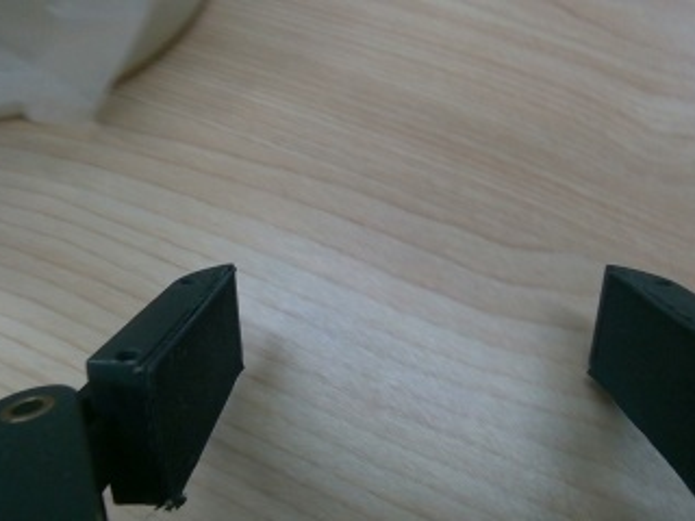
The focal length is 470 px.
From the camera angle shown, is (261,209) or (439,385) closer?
(439,385)

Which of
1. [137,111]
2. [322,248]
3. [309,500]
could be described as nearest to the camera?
[309,500]

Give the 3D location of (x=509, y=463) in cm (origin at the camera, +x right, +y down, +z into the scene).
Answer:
(3.4, 4.2, 9.6)

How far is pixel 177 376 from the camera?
2.66 inches

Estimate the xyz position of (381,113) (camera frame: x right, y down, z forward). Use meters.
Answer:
(0.010, -0.044, 0.140)

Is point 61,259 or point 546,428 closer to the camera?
point 546,428

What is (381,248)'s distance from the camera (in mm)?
121

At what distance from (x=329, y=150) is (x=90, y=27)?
70mm

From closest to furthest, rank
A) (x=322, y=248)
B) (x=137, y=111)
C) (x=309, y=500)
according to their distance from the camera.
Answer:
(x=309, y=500)
(x=322, y=248)
(x=137, y=111)

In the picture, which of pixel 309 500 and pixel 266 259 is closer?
pixel 309 500

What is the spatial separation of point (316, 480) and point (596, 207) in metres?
0.095

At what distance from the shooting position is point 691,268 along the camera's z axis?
0.109 meters

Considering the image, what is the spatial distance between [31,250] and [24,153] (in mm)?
36

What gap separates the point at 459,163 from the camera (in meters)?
0.130

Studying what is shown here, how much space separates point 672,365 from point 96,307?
0.408ft

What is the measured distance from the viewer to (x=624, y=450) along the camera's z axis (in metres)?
0.094

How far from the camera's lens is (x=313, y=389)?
0.107 meters

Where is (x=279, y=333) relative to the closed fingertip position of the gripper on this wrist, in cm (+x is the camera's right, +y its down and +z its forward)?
(-3.2, 1.1, 0.2)

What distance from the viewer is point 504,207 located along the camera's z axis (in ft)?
0.400

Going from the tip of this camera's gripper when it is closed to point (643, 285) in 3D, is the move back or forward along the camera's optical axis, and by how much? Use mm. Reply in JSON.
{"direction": "back", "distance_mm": 37}

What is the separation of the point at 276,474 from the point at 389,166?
0.083 metres

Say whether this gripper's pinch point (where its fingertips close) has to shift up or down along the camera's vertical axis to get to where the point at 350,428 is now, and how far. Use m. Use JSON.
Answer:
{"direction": "down", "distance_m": 0.030}

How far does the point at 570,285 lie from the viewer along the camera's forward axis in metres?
0.111

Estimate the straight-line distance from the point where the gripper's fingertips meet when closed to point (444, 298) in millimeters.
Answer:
9

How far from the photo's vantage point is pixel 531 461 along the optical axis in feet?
0.313

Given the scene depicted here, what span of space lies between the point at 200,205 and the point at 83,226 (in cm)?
3.3

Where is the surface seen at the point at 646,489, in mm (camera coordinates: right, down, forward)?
(60, 46, 90)
